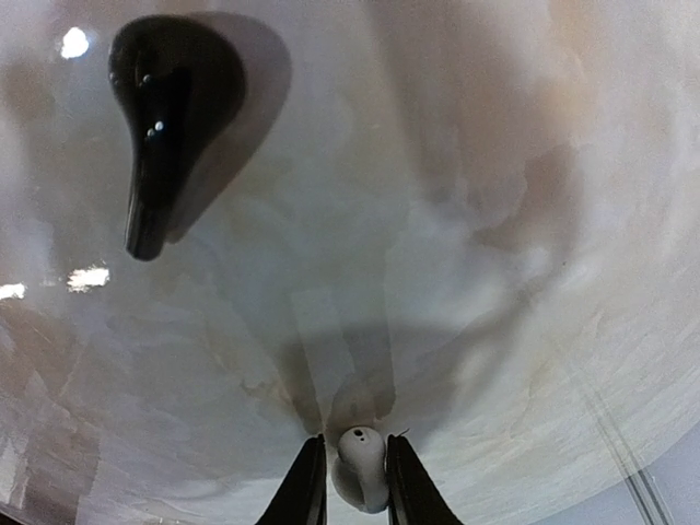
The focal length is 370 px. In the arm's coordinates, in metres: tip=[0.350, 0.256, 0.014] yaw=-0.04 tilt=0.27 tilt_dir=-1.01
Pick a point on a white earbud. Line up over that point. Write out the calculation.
White earbud: pixel (361, 445)
Going straight down, the gripper lands at: (356, 453)
Error right in the image ≈ 0.001 m
Error up in the image ≈ 0.009 m
Image right, in the arm's axes = (cos(yaw), sin(yaw)) = (cos(-0.04), sin(-0.04)) = (0.999, -0.040)
Image up, in the arm's axes = (-sin(yaw), cos(yaw)) = (0.040, 0.999)
Move = error right · image right + error up · image up = 0.001 · (0.999, -0.040) + 0.009 · (0.040, 0.999) = (0.001, 0.009) m
Goal = tip + move = (0.350, 0.256) + (0.001, 0.009) = (0.351, 0.265) m
Distance to move = √(0.001² + 0.009²) = 0.009 m
Already lined up (within 0.02 m)? 0.009 < 0.02, so yes
